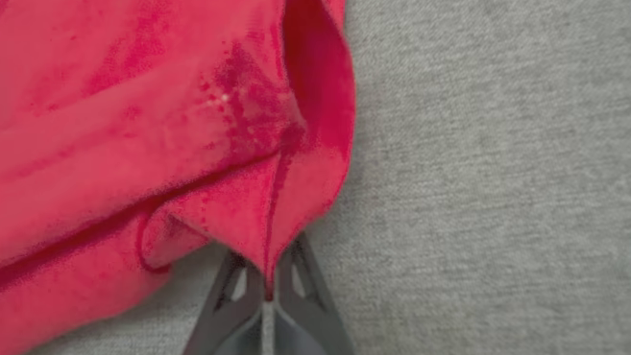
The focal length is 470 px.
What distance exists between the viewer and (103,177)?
0.321ft

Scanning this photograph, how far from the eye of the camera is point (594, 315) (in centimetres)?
9.3

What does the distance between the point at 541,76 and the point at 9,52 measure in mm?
169

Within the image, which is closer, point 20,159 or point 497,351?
point 497,351

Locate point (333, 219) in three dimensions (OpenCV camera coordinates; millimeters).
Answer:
(4, 10, 113)

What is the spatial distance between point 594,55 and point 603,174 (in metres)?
0.027

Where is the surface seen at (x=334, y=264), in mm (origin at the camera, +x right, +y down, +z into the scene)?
(4, 20, 109)

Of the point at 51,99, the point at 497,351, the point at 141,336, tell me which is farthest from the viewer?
the point at 51,99

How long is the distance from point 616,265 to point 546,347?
0.067 feet

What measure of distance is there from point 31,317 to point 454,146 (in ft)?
0.365

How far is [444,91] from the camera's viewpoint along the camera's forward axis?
0.380 ft

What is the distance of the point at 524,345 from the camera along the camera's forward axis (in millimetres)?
95

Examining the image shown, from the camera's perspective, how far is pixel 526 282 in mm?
98

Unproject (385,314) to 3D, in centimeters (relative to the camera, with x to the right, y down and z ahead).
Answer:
(1.5, 3.0, 10.3)

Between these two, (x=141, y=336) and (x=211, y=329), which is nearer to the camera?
(x=211, y=329)

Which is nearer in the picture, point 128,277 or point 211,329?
point 211,329

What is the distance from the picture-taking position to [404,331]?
10.1cm

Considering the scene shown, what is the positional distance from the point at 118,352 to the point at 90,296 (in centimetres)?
2.1

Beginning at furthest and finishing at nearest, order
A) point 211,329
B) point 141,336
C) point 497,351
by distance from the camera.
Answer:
1. point 141,336
2. point 497,351
3. point 211,329

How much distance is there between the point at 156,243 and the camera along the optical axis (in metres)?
0.100

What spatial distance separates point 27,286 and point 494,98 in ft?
0.395

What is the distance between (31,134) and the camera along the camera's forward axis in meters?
0.123

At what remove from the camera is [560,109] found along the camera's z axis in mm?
107
